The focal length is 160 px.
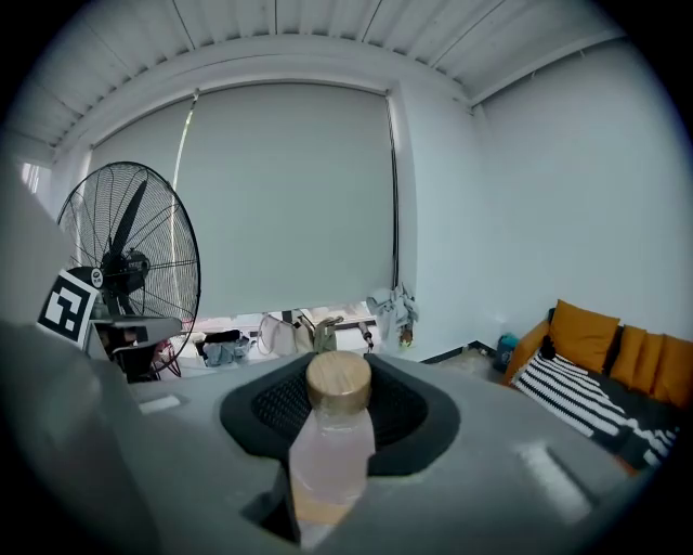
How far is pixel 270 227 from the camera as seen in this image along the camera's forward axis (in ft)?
3.426

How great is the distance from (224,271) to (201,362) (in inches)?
26.20

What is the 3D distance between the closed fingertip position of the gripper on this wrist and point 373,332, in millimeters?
1282

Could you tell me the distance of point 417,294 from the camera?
1116 mm

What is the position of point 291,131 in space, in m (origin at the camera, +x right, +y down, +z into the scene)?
(-0.378, -1.055, 0.943)

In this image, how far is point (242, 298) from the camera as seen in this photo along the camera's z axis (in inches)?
41.95

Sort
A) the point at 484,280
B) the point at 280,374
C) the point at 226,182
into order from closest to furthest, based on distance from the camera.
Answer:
the point at 280,374
the point at 226,182
the point at 484,280

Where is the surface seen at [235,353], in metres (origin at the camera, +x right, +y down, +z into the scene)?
(-0.687, 0.497, 0.878)

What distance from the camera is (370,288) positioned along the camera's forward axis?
4.325 ft

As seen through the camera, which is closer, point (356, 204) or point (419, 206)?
point (419, 206)

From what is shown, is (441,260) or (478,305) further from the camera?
(478,305)

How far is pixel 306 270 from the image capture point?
3.806ft

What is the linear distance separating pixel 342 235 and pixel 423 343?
1077 mm

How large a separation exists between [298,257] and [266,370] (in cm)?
110.1

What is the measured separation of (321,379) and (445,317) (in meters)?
1.461

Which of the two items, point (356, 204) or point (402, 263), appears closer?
point (356, 204)

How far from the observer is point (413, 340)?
1.154 m

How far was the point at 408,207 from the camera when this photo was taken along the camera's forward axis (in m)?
1.105

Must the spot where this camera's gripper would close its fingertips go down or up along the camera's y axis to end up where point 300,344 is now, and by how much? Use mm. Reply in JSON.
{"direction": "down", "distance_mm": 378}

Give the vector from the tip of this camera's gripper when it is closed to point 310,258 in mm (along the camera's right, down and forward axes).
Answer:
(-230, -177, 1045)

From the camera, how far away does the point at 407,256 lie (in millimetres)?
1184

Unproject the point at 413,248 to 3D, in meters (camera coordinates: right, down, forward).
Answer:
(0.496, -0.194, 1.109)

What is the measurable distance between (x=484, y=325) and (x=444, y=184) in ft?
4.714

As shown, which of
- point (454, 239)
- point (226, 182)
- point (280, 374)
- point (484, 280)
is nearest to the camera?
point (280, 374)

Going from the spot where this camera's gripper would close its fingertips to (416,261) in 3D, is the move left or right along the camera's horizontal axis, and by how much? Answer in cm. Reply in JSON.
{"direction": "right", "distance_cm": 51.7}

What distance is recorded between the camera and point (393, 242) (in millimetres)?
1297

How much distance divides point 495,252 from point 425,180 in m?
1.067
